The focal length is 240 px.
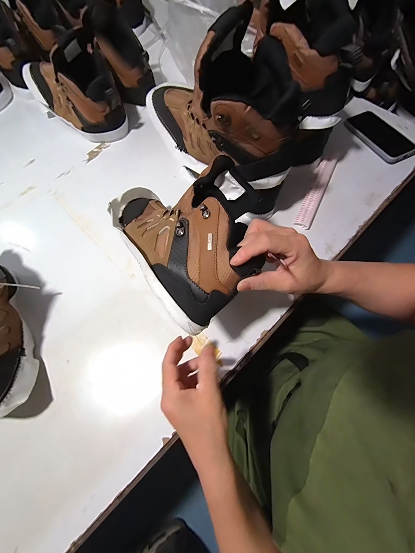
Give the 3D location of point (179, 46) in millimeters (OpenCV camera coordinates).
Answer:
(-73, -591, 605)

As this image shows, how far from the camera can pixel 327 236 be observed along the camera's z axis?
459mm

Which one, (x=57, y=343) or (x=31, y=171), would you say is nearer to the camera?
(x=57, y=343)

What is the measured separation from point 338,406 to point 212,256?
0.674 ft

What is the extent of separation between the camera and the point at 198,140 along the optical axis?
376mm

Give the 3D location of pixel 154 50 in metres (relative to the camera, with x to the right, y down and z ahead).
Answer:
(-0.162, -0.689, 0.716)

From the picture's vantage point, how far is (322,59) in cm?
34.2

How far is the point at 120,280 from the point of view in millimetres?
440

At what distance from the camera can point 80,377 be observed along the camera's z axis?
386mm

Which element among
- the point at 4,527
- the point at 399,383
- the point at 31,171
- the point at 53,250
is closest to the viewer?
the point at 399,383

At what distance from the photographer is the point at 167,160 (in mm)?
545

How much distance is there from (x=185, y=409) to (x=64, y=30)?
35.37 inches

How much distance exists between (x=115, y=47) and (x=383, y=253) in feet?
7.069

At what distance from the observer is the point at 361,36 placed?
19.34 inches

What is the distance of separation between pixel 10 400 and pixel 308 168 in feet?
2.139

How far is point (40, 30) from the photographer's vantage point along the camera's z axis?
58.2 cm

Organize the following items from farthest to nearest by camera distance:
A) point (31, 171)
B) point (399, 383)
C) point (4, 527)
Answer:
point (31, 171) > point (4, 527) > point (399, 383)

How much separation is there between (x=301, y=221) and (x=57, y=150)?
59.3cm

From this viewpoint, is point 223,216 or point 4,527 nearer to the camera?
point 223,216

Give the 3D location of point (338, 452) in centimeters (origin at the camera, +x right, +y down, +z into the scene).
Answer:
(12.1, 16.3, 21.8)

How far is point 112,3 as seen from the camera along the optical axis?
45.6 centimetres

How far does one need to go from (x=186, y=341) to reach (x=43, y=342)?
0.875ft
